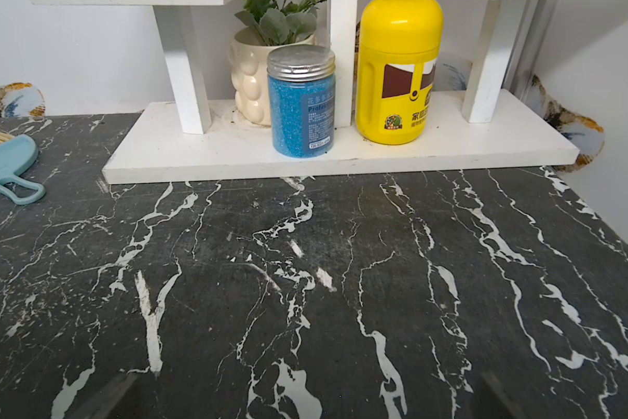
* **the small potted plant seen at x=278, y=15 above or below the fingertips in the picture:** above
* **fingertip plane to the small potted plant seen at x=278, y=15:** 31.6 centimetres
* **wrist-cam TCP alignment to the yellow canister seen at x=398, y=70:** right by 7.6 centimetres and up by 3.9 centimetres
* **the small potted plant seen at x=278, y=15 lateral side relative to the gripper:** left
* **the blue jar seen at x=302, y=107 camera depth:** 31.3 centimetres
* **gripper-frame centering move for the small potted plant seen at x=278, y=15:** left by 3.4 centimetres and up by 7.9 centimetres
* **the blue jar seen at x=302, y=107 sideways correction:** left by 0.9 centimetres
